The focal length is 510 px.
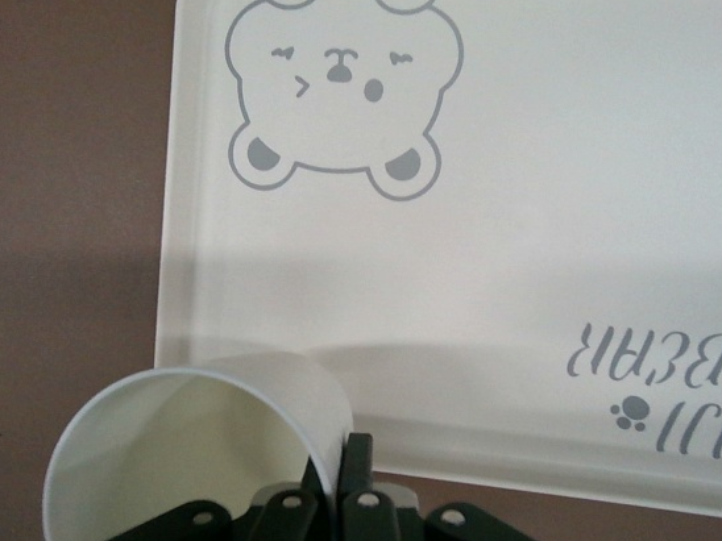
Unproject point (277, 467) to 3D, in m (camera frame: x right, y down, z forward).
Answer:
(-0.034, 0.080, 0.204)

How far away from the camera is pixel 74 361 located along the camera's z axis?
0.820 feet

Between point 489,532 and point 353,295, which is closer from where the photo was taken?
point 489,532

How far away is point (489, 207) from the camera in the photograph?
21.8 centimetres

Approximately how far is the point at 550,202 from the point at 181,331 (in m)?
0.173

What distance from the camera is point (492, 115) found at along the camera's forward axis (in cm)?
21.6

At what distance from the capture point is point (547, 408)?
8.53 inches

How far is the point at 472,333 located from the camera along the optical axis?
220mm

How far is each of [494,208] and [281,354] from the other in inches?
4.34

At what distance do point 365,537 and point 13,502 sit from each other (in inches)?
9.70

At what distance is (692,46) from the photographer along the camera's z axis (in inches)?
8.06

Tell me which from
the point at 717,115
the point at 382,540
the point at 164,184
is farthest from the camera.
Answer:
the point at 164,184

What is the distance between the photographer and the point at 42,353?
0.828 ft

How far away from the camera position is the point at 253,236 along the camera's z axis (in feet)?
0.761

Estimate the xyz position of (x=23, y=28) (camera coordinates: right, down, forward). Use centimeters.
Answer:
(-15.9, -11.4, 24.7)

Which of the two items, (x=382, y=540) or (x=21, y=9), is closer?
(x=382, y=540)

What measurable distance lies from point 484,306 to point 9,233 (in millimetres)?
229

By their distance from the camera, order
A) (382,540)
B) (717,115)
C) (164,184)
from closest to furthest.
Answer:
(382,540) < (717,115) < (164,184)

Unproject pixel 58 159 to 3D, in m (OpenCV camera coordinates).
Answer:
(-0.144, -0.053, 0.247)

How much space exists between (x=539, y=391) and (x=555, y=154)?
0.101 metres

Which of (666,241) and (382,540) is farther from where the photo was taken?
(666,241)

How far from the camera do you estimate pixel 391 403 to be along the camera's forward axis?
0.225 meters

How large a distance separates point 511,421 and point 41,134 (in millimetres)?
256
